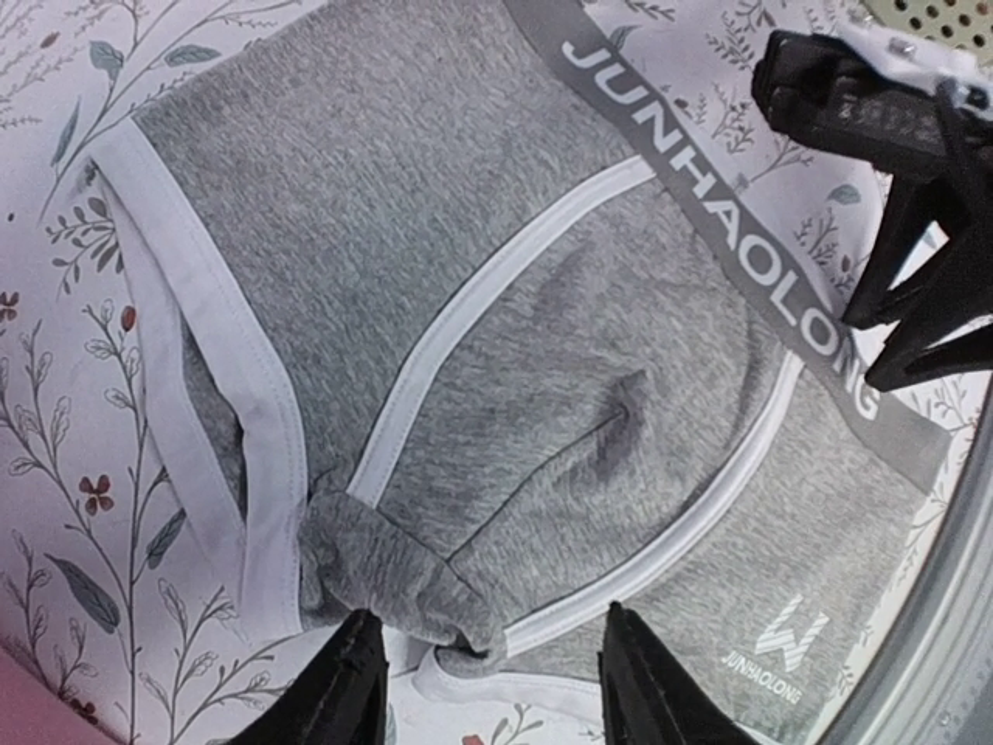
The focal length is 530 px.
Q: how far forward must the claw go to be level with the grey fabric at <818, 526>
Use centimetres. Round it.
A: Around 7 centimetres to go.
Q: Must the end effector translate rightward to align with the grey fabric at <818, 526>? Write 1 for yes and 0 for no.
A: 1
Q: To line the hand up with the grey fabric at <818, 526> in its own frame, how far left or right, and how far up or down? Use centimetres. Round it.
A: The gripper should go 13 centimetres to the right and 5 centimetres down.
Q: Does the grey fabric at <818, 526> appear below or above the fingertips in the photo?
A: In the photo, the grey fabric at <818, 526> is above the fingertips.
